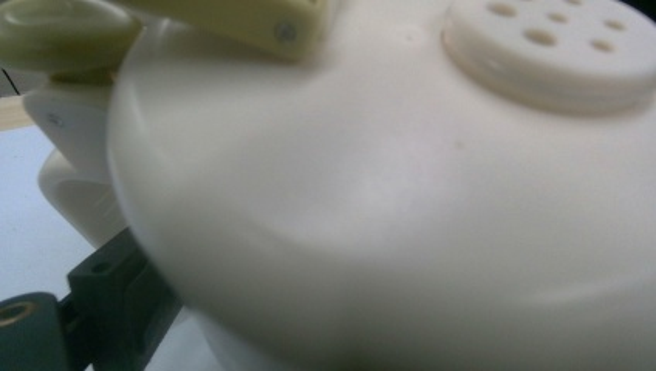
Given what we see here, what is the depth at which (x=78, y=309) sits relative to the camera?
0.058m

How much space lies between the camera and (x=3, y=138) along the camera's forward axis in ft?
0.665

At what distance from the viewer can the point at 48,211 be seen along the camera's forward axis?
16.4cm

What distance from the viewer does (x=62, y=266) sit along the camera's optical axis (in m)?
0.142

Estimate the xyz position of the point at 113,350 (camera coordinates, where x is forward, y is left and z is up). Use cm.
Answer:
(5.9, 3.8, -2.9)

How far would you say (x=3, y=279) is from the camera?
13.4 cm

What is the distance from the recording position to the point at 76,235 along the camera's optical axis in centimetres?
15.5

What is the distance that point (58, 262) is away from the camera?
0.143 meters

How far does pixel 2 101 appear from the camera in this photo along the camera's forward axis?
275mm

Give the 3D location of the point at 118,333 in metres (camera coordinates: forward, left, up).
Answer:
(0.058, 0.037, -0.026)
